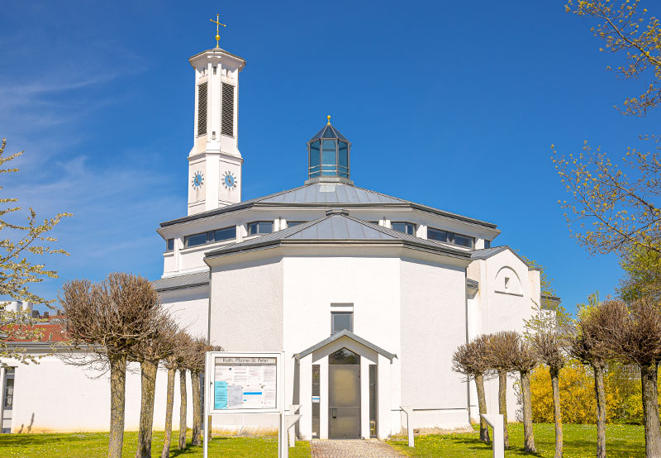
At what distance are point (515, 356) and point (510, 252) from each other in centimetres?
1552

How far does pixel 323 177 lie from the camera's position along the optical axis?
43.4 metres

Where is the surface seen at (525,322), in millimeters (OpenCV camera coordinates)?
(10808, 5187, 38156)

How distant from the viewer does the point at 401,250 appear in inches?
1149

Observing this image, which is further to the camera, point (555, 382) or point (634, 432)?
point (634, 432)

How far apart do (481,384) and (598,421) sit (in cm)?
834

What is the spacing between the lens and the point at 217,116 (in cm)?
5172

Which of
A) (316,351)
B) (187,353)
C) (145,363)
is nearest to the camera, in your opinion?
(145,363)

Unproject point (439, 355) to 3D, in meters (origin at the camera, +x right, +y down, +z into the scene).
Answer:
(4.81, 5.57, 30.30)

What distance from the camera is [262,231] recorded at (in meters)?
37.5

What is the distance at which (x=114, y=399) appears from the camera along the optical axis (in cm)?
1588

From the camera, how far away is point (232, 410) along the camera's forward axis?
14.4m

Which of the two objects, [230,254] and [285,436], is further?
[230,254]

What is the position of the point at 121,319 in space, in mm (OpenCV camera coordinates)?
(-4713, 2036, 15523)

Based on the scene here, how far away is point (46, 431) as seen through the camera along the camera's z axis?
34.2 m

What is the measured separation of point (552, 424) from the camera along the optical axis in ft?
115

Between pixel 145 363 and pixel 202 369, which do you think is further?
pixel 202 369

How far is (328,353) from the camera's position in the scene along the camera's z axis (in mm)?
27031

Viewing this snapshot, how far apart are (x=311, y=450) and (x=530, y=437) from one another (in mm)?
6914

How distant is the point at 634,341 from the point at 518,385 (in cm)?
2085

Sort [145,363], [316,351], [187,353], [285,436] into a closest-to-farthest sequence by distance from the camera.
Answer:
[285,436] → [145,363] → [187,353] → [316,351]

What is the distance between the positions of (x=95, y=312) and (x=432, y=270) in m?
18.4

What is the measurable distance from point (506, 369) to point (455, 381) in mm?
7188
